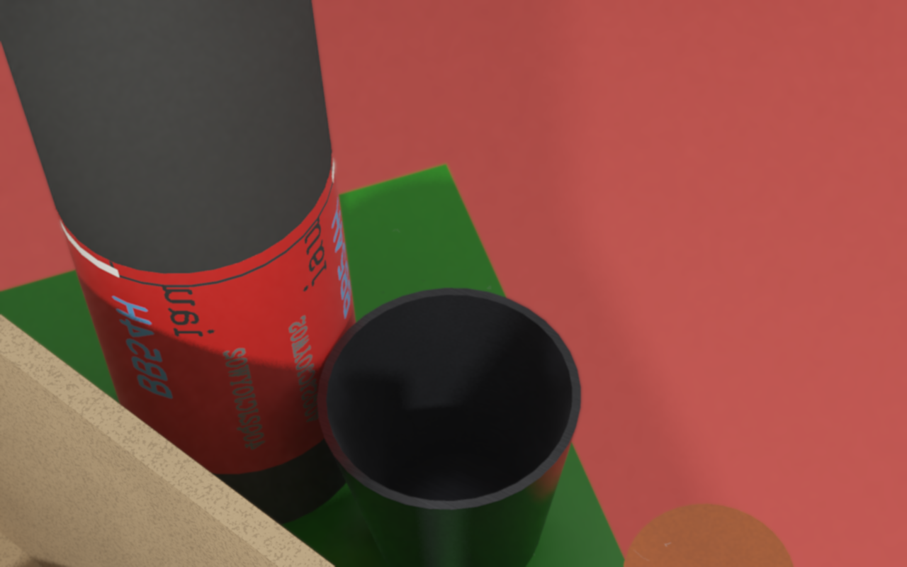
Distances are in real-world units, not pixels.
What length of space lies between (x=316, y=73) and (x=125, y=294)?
0.093 metres

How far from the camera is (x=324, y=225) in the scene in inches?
22.71

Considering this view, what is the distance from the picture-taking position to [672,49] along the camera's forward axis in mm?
1944

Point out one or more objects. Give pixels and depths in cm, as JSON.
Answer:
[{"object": "cup", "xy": [451, 425], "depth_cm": 67.5}]

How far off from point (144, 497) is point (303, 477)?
0.147 metres

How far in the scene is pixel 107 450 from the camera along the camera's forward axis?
1.670 feet

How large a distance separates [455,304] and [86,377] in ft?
0.554

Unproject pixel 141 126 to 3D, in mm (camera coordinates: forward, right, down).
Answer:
(498, -84, -42)

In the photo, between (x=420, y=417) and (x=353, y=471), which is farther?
(x=420, y=417)

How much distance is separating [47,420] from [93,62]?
0.110 meters

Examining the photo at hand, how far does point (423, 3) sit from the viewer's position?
1999 millimetres

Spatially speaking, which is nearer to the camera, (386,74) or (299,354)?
(299,354)

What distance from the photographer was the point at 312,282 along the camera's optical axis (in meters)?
0.584

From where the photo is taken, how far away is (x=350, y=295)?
2.071ft

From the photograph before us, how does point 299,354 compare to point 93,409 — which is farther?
point 299,354

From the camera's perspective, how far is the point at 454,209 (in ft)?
2.496

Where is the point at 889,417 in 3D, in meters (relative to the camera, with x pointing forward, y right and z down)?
(1.663, 0.392, 0.121)

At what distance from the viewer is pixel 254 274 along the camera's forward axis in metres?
0.559
